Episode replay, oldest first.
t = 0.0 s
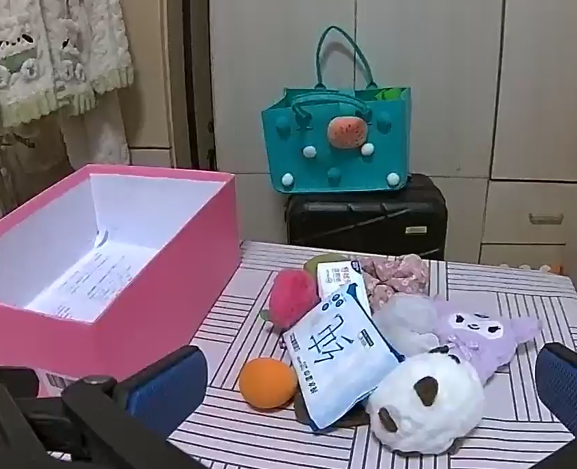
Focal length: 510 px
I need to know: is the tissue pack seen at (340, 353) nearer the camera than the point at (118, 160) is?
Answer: Yes.
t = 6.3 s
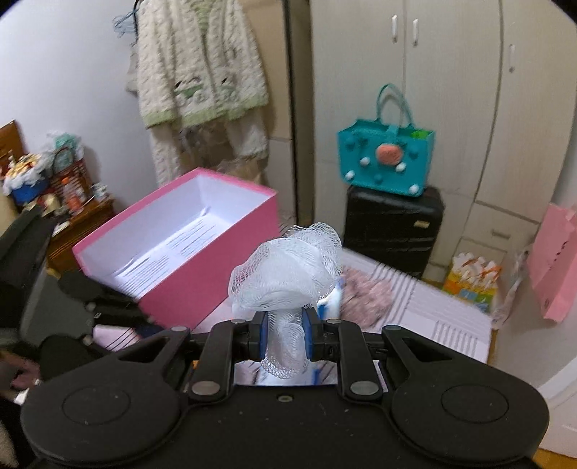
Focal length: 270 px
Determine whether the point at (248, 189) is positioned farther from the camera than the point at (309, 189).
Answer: No.
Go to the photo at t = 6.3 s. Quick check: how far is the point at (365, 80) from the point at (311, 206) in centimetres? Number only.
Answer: 67.7
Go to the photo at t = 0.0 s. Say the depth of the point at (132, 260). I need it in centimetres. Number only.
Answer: 58.8
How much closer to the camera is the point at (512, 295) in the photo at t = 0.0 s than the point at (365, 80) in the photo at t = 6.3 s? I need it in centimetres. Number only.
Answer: 27.7
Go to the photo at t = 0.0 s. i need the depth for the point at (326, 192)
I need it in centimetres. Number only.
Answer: 107.7
